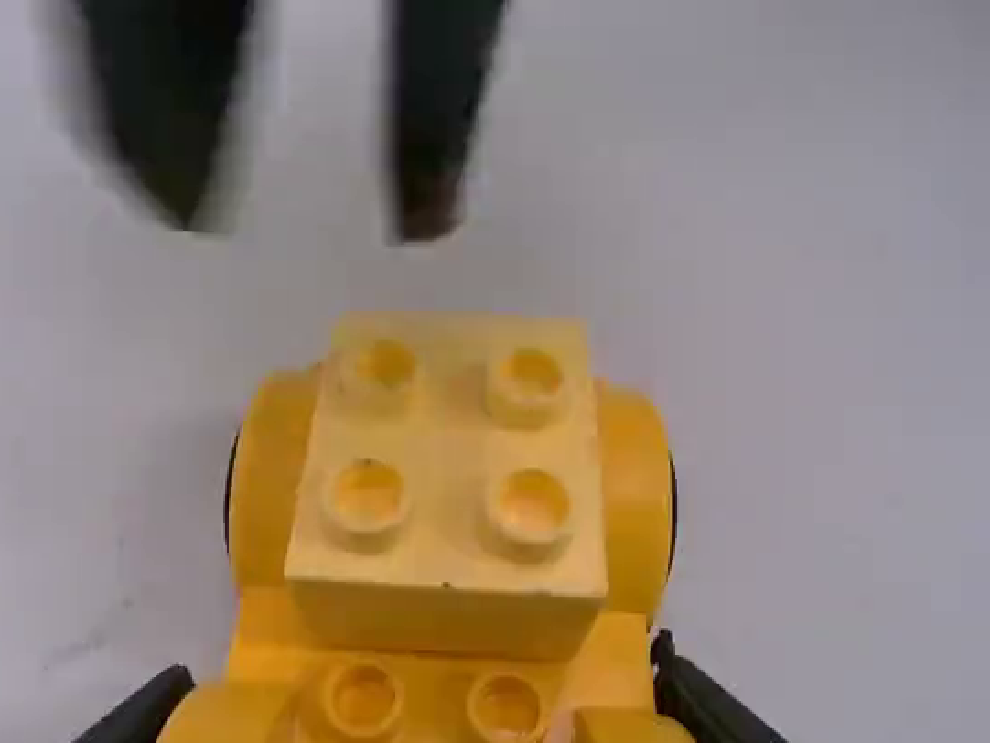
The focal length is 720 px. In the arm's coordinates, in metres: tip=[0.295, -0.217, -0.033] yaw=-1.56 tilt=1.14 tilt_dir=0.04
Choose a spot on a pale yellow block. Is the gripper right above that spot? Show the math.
Pale yellow block: at (449, 438)
Spot straight below the gripper: (423, 701)
Offset right in the picture ≈ 0.006 m
Offset up in the picture ≈ 0.017 m
Picture right, in the arm's axes = (cos(yaw), sin(yaw)) = (cos(-1.56), sin(-1.56)) = (0.011, -1.000)
Picture up, in the arm's axes = (-sin(yaw), cos(yaw)) = (1.000, 0.011)
Move = offset right × picture right + offset up × picture up = 0.006 × (0.011, -1.000) + 0.017 × (1.000, 0.011) = (0.017, -0.006) m
Goal = tip + move = (0.295, -0.217) + (0.017, -0.006) = (0.312, -0.223) m
Length of the move = √(0.017² + (-0.006)²) = 0.018 m
Lined up (within 0.02 m)? 0.018 < 0.02, so yes
